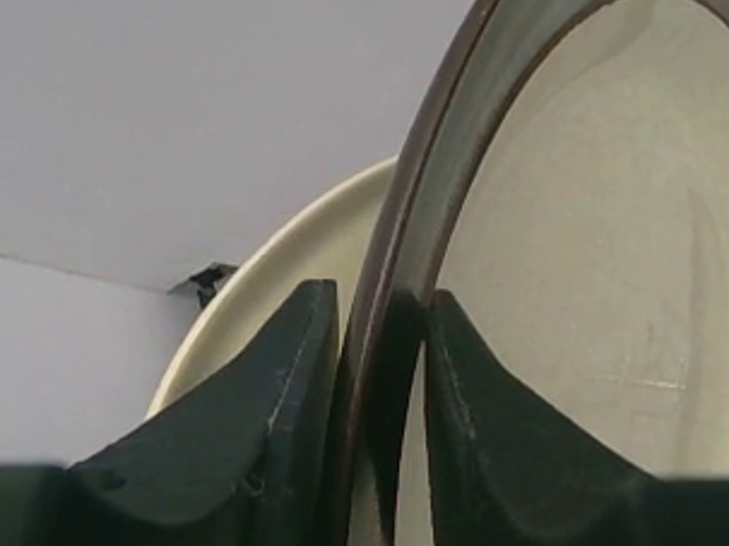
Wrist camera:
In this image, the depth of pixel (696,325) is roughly 0.231 meters.
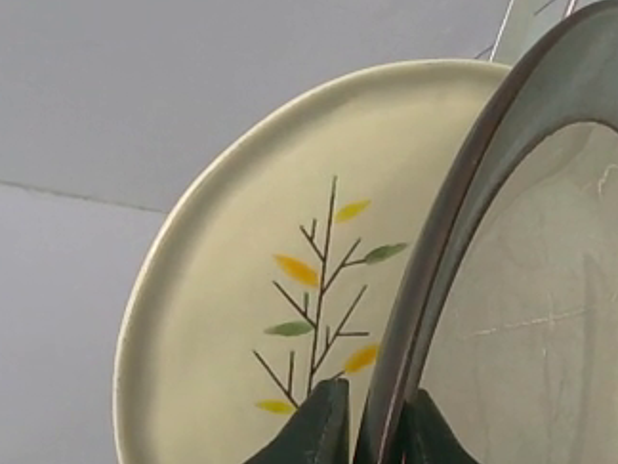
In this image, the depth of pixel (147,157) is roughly 0.413 meters.
